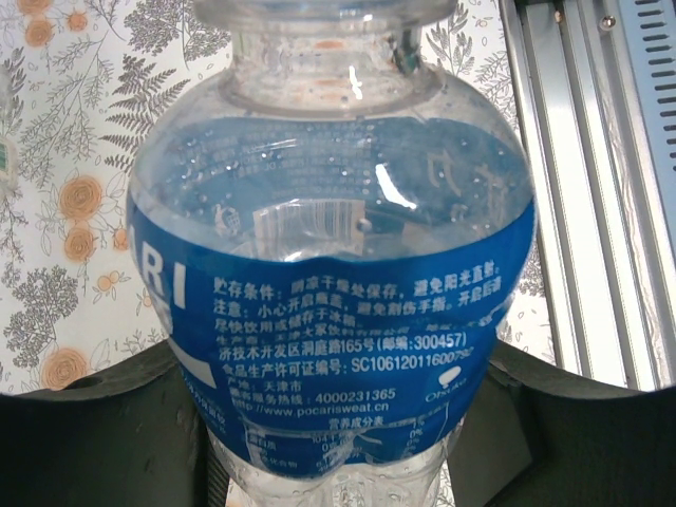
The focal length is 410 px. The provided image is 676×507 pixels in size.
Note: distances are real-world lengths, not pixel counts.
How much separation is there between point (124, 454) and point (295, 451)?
0.027 metres

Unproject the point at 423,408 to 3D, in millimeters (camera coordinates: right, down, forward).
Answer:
(14, 25, 66)

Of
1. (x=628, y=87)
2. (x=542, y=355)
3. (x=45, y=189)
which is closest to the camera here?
(x=542, y=355)

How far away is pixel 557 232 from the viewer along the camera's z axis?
0.311m

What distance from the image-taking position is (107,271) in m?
0.341

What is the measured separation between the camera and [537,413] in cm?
6.7

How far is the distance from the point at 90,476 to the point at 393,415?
4.3 centimetres

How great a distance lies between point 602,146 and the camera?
0.318m

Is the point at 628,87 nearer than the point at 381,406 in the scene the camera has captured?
No

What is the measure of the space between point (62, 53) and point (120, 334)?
0.270 metres

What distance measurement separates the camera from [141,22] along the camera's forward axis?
379 millimetres

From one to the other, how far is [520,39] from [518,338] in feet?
0.798

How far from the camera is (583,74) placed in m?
0.329

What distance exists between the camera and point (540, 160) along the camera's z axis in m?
0.321

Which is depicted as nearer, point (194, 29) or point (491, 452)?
point (491, 452)

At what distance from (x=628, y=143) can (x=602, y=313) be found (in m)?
0.134

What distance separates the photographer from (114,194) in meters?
0.352

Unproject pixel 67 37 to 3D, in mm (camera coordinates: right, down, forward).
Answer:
(-251, -204, 385)

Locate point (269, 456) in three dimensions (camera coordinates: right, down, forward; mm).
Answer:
(-11, 35, 70)

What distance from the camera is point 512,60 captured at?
0.337 meters

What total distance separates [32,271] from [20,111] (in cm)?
15.2

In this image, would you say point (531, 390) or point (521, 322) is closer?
point (531, 390)

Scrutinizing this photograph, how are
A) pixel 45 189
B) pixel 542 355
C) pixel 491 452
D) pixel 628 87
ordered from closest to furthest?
pixel 491 452
pixel 542 355
pixel 628 87
pixel 45 189
